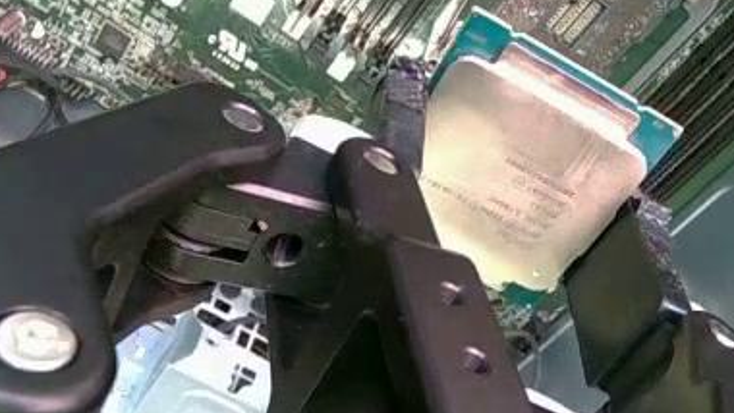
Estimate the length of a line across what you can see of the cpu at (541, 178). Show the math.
True size: about 4.3 cm
Opposite edges: (425, 105), (610, 222)
Size in pixels = sqrt((610 - 425)^2 + (222 - 105)^2) = 219 px
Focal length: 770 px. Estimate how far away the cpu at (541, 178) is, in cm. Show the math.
Depth = focal length * true size / size in pixels = 770 * 4.3 / 219 = 15.1 cm
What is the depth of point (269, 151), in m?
0.102
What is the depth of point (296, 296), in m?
0.108
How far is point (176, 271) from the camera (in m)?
0.099
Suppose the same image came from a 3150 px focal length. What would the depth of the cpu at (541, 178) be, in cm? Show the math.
Depth = focal length * true size / size in pixels = 3150 * 4.3 / 219 = 61.8 cm
